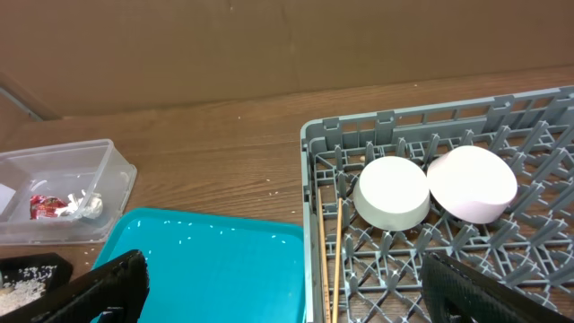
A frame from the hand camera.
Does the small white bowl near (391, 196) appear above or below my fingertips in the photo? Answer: above
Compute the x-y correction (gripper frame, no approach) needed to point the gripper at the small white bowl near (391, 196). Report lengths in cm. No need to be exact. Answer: right 15, then down 15
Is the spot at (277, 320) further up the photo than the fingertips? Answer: no
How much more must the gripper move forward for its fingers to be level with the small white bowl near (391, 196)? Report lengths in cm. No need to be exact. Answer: 29
